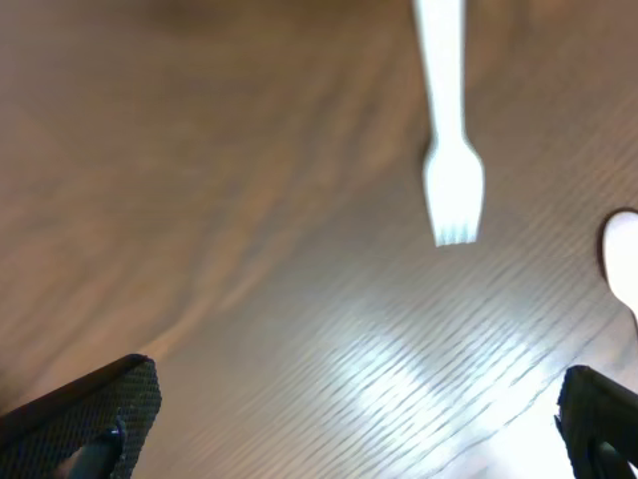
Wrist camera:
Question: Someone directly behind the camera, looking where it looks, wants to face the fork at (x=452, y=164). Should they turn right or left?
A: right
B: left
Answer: A

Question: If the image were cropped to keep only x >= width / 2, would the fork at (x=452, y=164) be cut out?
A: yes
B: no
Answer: B

